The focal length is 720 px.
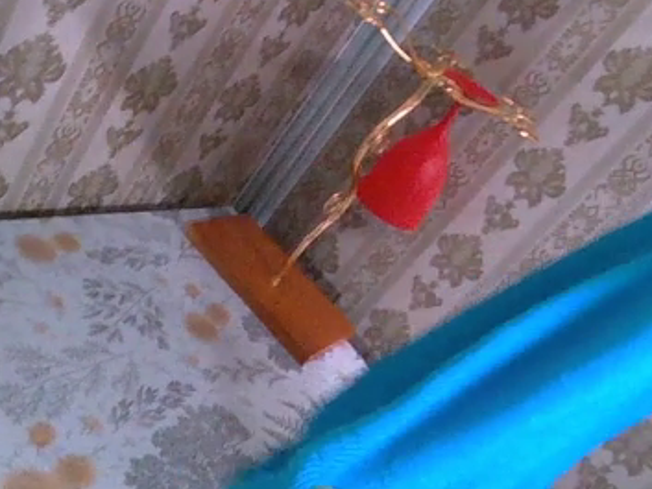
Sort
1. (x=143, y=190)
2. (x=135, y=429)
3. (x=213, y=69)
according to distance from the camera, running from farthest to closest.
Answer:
(x=143, y=190), (x=213, y=69), (x=135, y=429)

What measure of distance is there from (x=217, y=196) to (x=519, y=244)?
39.0 cm

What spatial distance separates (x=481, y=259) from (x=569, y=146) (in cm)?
16.0

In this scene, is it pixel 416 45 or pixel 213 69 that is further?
pixel 416 45

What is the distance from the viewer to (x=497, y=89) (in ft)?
2.750

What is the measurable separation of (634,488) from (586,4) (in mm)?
520

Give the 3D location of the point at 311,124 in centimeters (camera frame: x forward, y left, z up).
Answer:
(93.4, 2.0, 15.4)

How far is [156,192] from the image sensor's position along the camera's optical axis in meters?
0.849

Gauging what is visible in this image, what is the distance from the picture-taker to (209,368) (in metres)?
0.700

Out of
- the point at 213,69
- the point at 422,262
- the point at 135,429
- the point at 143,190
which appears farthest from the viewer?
the point at 422,262

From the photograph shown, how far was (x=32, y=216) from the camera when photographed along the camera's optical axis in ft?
2.358

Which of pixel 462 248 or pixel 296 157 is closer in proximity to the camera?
pixel 462 248

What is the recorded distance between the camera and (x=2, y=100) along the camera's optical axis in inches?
23.19

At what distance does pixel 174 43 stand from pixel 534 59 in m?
0.397

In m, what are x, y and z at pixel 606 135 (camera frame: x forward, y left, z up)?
(0.782, -0.296, 0.115)

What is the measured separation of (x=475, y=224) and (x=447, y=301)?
0.101m

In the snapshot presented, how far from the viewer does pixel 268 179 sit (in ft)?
3.202

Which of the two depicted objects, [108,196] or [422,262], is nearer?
[108,196]

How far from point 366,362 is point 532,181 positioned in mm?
289

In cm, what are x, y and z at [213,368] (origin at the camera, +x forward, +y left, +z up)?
(70.3, 11.2, -12.3)

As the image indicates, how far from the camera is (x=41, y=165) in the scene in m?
0.679

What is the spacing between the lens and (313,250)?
984 millimetres

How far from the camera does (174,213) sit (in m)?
0.874
